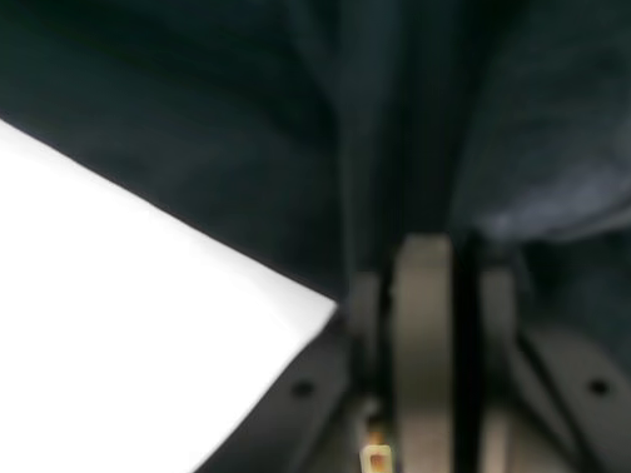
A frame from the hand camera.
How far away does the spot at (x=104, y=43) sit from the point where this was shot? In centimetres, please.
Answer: 18.7 centimetres
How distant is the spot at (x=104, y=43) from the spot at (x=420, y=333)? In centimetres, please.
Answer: 12.7 centimetres
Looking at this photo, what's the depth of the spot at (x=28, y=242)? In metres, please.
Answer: 0.229 metres
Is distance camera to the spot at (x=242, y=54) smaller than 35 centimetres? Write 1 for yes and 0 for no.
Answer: 1
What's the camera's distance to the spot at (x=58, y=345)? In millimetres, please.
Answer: 226 millimetres
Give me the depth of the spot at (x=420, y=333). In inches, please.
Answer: 3.8 inches
